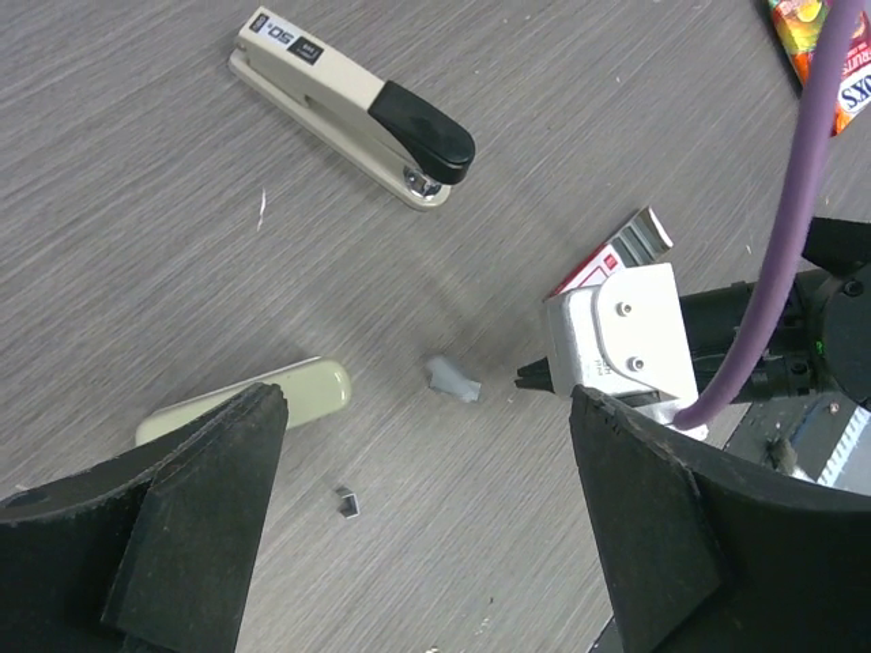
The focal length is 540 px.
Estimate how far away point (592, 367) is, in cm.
18.2
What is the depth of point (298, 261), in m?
0.319
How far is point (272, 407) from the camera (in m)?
0.138
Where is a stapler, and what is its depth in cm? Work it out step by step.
Pixel: (370, 119)
Edges: (245, 23), (457, 182)
Apparent size = √((457 − 245)² + (182 − 23)²) = 265 px
Physical size ≈ 14.3 cm
Depth = focal length × physical size / apparent size = 540 × 14.3 / 265 = 29.1 cm
